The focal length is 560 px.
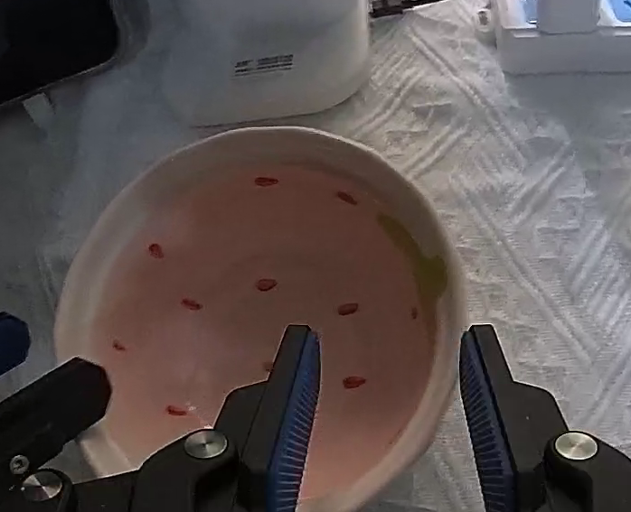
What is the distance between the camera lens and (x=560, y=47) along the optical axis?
208 millimetres

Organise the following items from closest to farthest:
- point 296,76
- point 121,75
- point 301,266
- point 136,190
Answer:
point 136,190 → point 301,266 → point 296,76 → point 121,75

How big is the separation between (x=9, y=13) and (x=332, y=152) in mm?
213

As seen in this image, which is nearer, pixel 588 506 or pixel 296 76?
pixel 588 506

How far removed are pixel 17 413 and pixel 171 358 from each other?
0.074 m

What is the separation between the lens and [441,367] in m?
0.133

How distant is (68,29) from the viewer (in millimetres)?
255

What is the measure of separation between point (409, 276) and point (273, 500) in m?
0.099

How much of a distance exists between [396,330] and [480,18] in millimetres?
165

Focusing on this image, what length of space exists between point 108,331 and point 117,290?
14 millimetres

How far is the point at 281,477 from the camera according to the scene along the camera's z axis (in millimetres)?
82

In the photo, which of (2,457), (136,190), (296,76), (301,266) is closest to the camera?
(2,457)

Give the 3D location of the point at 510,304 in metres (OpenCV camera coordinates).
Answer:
(0.068, 0.018, 0.188)

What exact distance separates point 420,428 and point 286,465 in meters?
0.049

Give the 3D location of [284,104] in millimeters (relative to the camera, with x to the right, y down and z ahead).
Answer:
(-15, -67, 240)

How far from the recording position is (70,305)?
161 mm

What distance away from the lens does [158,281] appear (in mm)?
189

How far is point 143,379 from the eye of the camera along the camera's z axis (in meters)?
0.177

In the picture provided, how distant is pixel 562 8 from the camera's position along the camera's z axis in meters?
0.191

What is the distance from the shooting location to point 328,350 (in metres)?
0.192

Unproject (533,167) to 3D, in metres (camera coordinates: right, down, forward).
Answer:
(0.087, -0.035, 0.207)

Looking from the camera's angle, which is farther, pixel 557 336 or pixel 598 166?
pixel 598 166

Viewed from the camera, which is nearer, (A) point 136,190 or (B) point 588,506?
(B) point 588,506
